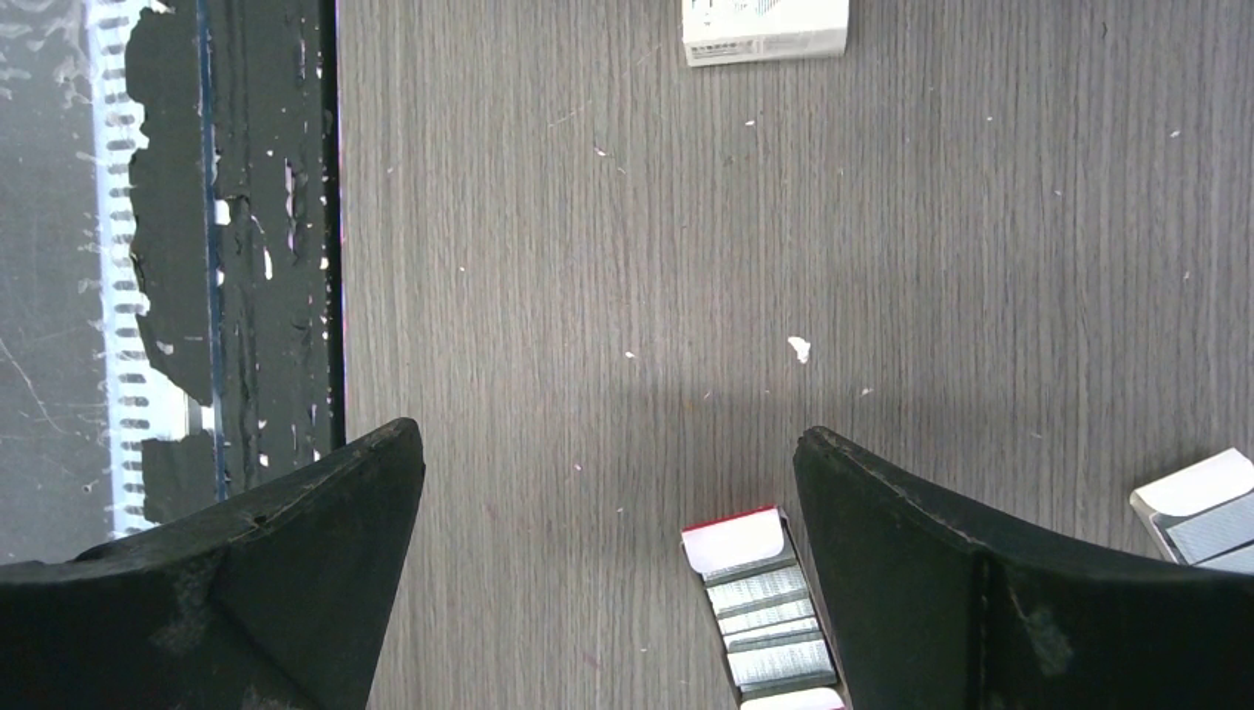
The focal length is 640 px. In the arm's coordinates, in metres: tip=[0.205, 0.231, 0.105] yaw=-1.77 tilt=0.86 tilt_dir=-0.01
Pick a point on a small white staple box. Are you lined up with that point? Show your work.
Small white staple box: at (738, 30)
Where the gripper would land if lowered vertically: (663, 402)
Offset right in the picture ≈ 0.028 m
Offset up in the picture ≈ 0.127 m
Picture right, in the arm's axes = (cos(yaw), sin(yaw)) = (cos(-1.77), sin(-1.77)) = (-0.198, -0.980)
Picture up, in the arm's axes = (-sin(yaw), cos(yaw)) = (0.980, -0.198)
Move = offset right × picture right + offset up × picture up = 0.028 × (-0.198, -0.980) + 0.127 × (0.980, -0.198) = (0.119, -0.053) m
Target = tip + move = (0.205, 0.231) + (0.119, -0.053) = (0.324, 0.178) m
Distance to move = √(0.119² + (-0.053)²) = 0.130 m
Lined up (within 0.02 m)? 0.130 ≥ 0.02, so no
